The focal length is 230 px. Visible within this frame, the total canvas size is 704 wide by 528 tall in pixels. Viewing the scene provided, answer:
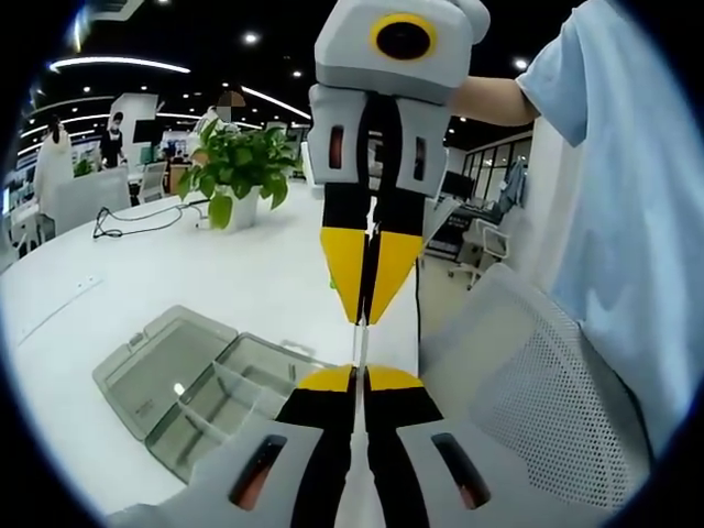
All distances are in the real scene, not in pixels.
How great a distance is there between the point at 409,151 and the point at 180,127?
19.043 feet

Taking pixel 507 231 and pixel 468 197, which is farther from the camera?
pixel 468 197

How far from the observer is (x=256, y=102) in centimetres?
396.7

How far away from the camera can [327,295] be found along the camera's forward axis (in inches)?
15.23

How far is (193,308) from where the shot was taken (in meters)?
0.27

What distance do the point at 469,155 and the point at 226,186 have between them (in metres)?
6.35

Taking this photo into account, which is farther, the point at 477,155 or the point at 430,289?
the point at 477,155

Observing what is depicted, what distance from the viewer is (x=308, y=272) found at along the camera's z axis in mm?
450

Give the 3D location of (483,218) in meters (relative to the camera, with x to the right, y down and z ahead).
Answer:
(1.642, -0.577, 2.669)

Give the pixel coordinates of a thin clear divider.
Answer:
(359,343)

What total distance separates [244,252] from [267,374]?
33.6 centimetres

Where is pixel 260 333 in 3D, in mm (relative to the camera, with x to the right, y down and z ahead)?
(-125, 91, 270)

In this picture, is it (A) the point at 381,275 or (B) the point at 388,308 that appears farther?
(B) the point at 388,308

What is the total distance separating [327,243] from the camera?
105 mm

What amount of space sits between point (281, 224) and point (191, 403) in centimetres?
61.8

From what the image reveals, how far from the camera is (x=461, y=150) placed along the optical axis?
5210 millimetres

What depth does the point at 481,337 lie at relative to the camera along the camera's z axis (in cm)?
23.3

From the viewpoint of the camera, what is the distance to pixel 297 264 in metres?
0.47
